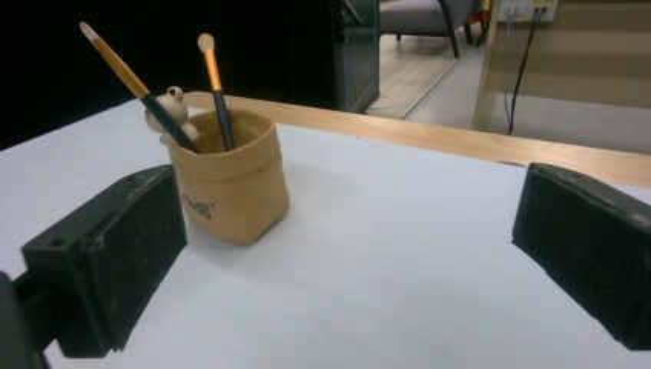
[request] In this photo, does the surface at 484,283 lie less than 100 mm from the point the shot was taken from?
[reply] Nope.
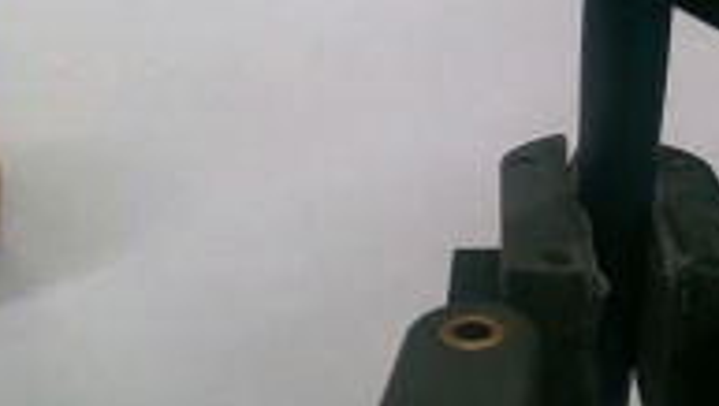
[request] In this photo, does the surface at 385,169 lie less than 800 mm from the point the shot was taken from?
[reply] Yep.
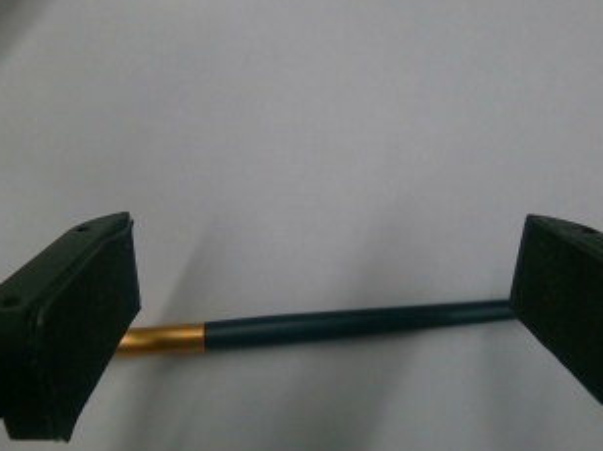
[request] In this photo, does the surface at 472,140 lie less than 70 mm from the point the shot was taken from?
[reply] Nope.
